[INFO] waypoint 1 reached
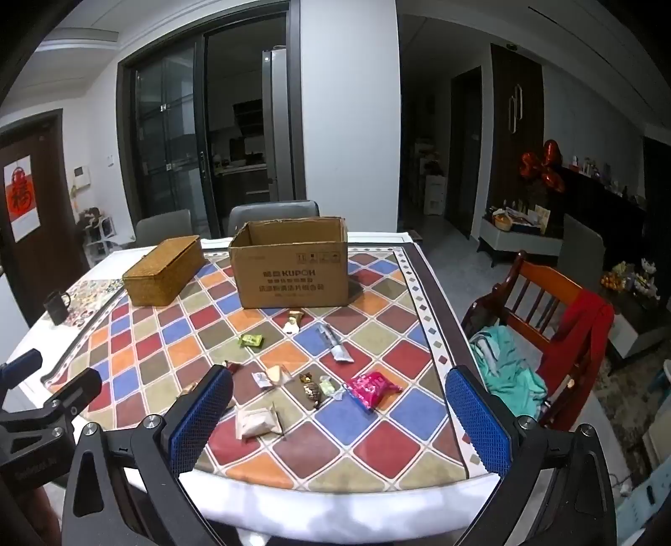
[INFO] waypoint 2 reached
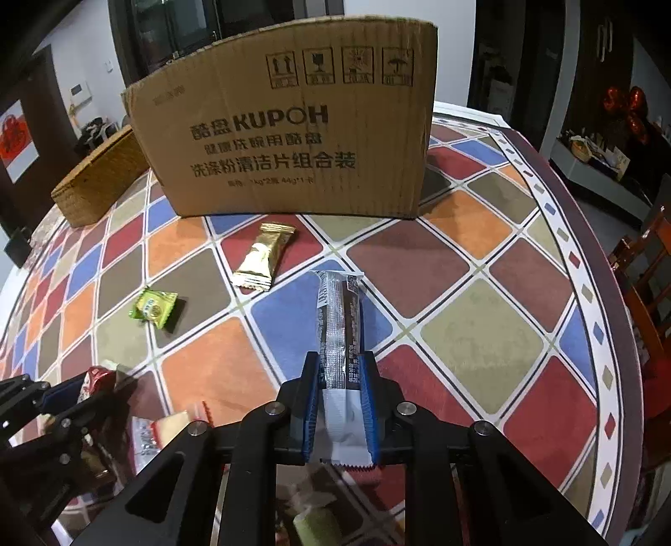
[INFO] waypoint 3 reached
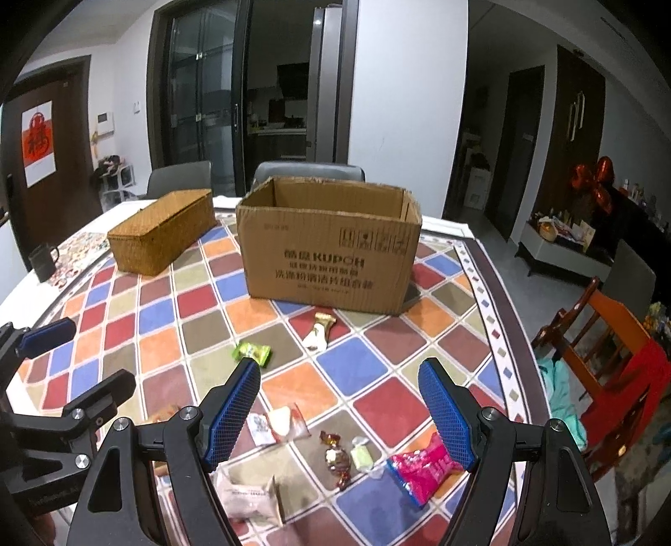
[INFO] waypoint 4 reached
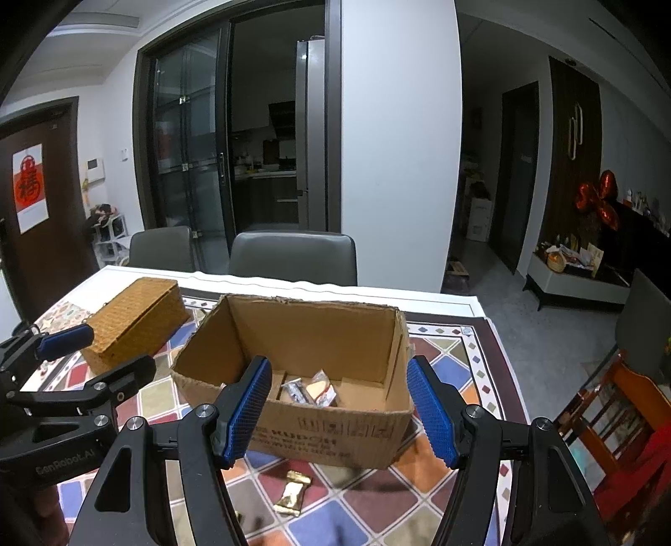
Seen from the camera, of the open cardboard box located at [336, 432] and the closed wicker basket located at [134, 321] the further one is the closed wicker basket.
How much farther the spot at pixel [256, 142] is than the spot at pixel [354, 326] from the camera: 291.3 centimeters.
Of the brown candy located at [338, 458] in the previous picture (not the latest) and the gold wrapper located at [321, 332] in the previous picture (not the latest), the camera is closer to the brown candy.
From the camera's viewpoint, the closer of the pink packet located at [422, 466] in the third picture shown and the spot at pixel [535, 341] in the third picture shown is the pink packet located at [422, 466] in the third picture shown.
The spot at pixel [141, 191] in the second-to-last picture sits 156.8 centimeters from the camera.
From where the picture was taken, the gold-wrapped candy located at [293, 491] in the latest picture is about 22.7 centimeters away.
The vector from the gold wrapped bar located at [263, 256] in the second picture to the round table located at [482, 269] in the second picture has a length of 15.4 centimeters.
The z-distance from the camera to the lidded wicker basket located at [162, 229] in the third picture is 41.0 centimeters.
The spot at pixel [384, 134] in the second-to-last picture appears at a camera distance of 120.4 centimeters.
